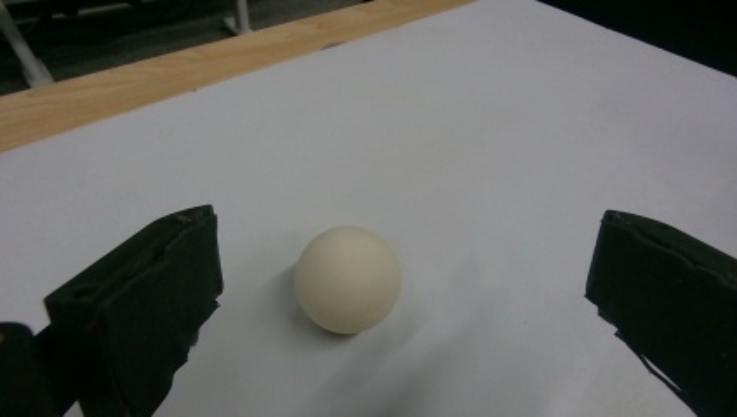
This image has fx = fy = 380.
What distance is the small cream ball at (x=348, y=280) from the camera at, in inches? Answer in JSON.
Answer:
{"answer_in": 5.0}
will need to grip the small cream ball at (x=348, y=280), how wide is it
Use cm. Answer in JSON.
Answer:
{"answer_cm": 3.8}
